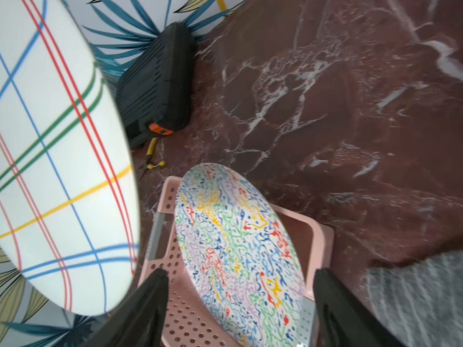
Please estimate how far the grey cloth @ 459,299 lies ahead of the gripper tips along its pointing axis.
1. 3.8 cm
2. 1.9 cm
1

In which direction and by how much should the end effector translate sideways to align with the grey cloth @ 459,299?
1. left by 17.1 cm
2. right by 17.1 cm
2

Give the up/down error between the gripper's forward axis and the grey cloth @ 459,299, measured in the wrist camera view.
1. up by 7.4 cm
2. down by 7.4 cm
2

